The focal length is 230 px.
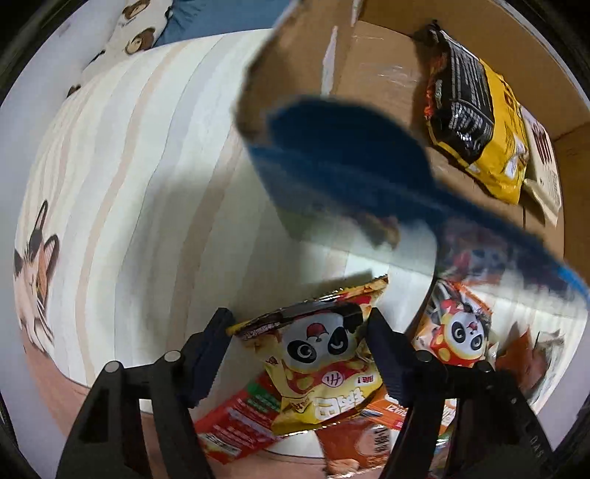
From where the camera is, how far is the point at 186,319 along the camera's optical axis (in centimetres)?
9.9

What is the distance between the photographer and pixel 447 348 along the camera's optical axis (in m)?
0.101

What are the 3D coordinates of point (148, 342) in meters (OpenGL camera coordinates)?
(-0.082, -0.051, -0.099)

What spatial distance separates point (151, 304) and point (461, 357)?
0.181m

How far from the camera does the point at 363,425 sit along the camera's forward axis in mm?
99

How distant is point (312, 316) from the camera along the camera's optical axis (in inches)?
3.76

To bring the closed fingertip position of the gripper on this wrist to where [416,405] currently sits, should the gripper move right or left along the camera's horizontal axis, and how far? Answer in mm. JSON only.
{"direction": "right", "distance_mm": 36}

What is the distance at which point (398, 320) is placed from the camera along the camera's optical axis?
107mm

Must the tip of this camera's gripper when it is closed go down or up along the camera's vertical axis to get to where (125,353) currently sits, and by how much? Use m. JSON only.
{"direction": "down", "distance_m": 0.028}

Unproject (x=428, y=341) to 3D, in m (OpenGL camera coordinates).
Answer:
(0.073, -0.050, -0.103)

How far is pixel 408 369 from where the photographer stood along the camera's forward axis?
0.210ft

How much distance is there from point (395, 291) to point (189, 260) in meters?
0.103

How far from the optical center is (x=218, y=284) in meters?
0.101

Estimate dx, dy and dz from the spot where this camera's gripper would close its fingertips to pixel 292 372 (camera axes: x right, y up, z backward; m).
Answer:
(-0.002, -0.023, 0.034)

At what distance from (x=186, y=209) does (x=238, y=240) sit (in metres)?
0.031

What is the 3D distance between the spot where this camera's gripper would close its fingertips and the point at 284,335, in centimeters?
3.6

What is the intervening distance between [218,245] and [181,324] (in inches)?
1.74

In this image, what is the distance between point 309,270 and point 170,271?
0.069 m

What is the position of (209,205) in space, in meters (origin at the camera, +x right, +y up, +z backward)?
(-0.042, 0.022, -0.103)

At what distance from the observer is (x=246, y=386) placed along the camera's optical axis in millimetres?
101

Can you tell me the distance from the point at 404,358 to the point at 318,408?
56 millimetres

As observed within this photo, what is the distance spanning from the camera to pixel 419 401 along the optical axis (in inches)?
1.95
